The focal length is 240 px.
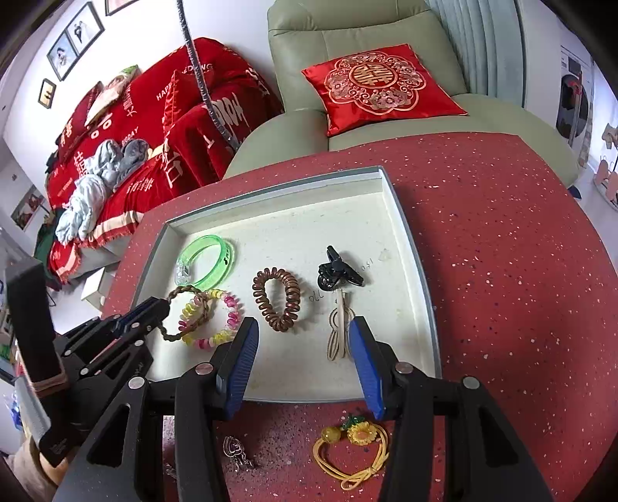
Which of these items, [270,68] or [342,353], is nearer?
[342,353]

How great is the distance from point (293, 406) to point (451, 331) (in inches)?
5.27

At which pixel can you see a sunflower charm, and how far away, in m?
[355, 448], 0.126 m

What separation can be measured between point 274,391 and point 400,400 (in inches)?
4.93

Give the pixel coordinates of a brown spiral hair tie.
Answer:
[276,299]

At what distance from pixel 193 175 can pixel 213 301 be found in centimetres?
62.6

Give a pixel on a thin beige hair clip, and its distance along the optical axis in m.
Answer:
[338, 332], 0.177 m

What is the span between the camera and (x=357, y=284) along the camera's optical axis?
19.2 cm

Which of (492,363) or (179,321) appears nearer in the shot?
(492,363)

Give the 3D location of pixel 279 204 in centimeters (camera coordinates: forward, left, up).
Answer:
(27.1, 2.6, 7.0)

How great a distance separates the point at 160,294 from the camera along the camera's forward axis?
0.864 ft

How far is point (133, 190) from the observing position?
2.694 ft

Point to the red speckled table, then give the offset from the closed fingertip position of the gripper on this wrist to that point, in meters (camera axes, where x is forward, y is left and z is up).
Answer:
(502, 251), offset (0.038, -0.191, 0.048)

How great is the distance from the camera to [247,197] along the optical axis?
26.6 centimetres

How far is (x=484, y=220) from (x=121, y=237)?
1334mm

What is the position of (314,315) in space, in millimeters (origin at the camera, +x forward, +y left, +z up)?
(191, -10, -42)

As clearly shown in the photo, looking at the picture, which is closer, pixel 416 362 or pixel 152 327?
pixel 416 362

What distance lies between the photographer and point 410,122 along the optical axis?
484mm

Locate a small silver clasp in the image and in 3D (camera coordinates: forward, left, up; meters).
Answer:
(234, 452), at (0.139, 0.054, -0.150)

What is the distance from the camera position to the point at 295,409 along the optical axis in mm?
156

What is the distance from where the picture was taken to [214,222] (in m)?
0.294

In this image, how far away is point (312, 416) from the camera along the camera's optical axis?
0.149 m
